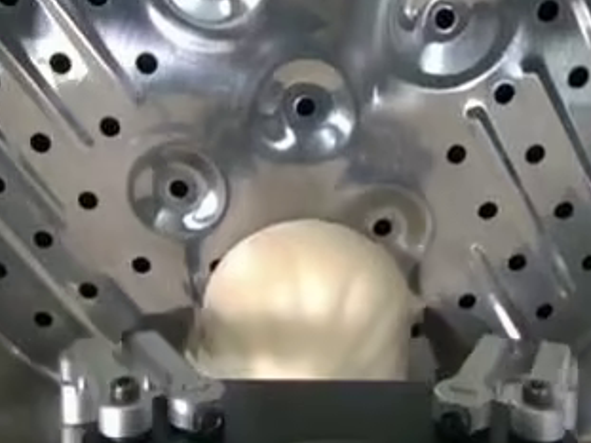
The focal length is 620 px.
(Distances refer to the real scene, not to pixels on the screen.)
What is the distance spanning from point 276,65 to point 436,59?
0.051 meters

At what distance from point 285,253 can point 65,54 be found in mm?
102

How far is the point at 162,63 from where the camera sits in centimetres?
19.3

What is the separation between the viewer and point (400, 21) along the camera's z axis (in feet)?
0.626

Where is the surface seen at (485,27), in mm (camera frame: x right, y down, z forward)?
(60, -61, 193)

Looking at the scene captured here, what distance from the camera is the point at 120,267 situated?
0.224m

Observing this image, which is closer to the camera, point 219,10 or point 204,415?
point 204,415

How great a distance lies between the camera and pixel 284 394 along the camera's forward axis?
0.547 ft

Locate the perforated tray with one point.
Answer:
[293, 107]

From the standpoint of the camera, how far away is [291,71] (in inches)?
7.70

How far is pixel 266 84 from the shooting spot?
0.197 metres

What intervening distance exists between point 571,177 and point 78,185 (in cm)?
16.9

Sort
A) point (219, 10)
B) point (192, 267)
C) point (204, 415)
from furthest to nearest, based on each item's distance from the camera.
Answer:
point (192, 267), point (219, 10), point (204, 415)

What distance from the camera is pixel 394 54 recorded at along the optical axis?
195 mm

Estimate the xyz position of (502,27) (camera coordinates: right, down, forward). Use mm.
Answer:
(65, -61, 193)

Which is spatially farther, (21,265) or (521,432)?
(21,265)

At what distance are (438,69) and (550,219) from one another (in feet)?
0.228

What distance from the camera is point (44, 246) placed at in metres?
0.218
